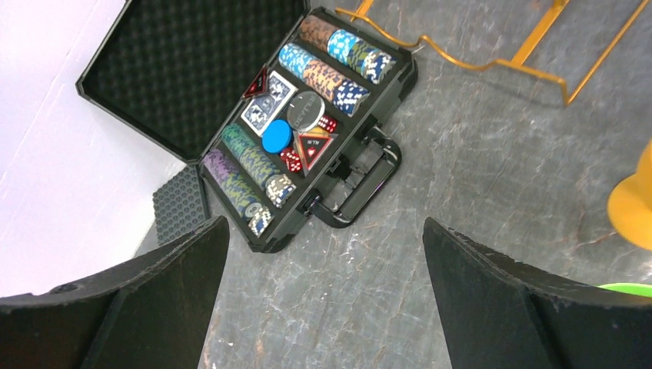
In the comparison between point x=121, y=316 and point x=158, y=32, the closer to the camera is point x=121, y=316.
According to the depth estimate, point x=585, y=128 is 34.0 cm from the camera.
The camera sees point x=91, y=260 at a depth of 66.7 cm.
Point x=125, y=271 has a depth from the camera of 8.8 cm.
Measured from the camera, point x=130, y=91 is 52.1 cm away.
